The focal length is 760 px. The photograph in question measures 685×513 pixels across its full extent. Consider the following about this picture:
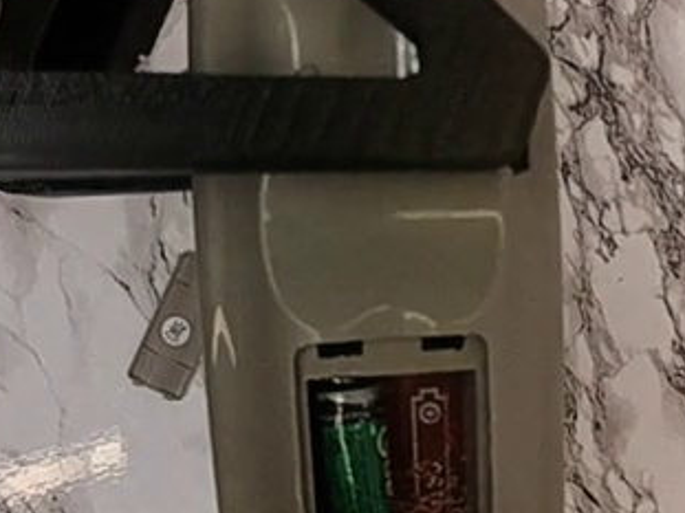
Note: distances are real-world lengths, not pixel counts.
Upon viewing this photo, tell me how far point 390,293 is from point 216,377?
2.6 cm

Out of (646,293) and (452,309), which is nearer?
(452,309)

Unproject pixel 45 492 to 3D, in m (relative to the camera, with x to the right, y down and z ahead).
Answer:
(-0.118, 0.094, 0.276)

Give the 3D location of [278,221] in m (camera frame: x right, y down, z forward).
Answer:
(-0.008, -0.004, 0.092)

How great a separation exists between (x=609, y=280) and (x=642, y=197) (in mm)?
47

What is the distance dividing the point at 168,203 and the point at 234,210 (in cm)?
21.5

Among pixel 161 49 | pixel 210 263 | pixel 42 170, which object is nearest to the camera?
pixel 42 170

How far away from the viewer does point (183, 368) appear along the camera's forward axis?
0.294 meters

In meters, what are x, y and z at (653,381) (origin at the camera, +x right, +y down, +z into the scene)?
(0.147, 0.061, 0.338)

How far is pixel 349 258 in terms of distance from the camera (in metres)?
0.092

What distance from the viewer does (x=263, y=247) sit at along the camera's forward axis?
0.093m

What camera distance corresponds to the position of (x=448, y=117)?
0.278 ft

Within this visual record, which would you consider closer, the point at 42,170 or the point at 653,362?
the point at 42,170

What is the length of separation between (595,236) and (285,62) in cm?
27.9

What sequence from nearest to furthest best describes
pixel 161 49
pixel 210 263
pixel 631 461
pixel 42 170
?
pixel 42 170
pixel 210 263
pixel 161 49
pixel 631 461

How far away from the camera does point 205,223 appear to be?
96 millimetres

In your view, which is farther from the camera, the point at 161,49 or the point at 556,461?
the point at 161,49

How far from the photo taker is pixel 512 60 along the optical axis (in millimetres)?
86

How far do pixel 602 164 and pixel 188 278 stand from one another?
0.198m

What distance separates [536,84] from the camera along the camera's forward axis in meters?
0.087

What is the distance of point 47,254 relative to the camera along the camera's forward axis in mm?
288

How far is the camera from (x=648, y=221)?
1.141 feet
